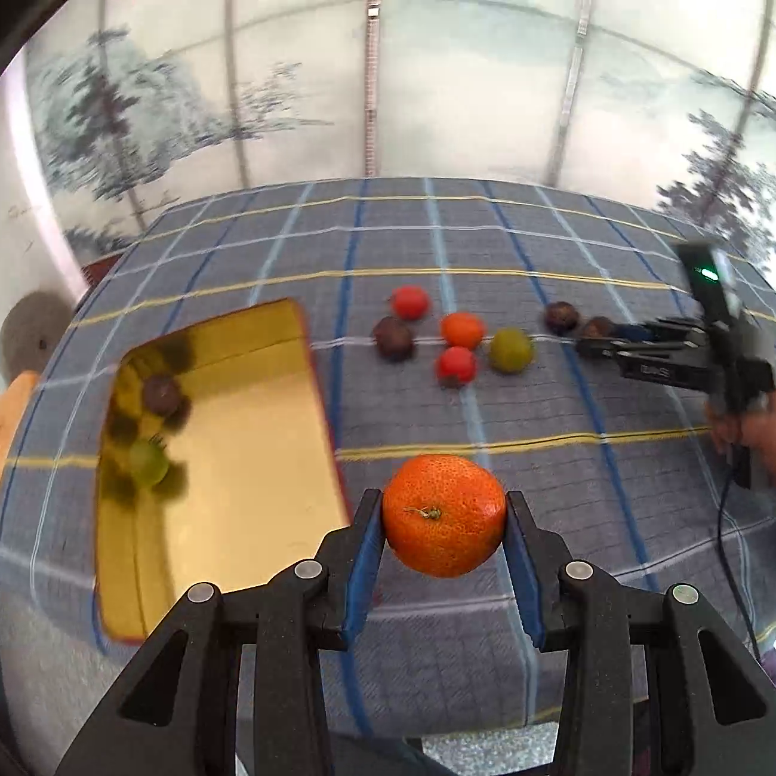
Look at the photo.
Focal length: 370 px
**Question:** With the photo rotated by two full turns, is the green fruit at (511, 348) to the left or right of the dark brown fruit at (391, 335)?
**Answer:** right

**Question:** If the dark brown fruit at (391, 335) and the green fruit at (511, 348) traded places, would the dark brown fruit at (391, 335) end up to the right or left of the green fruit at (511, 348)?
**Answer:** right

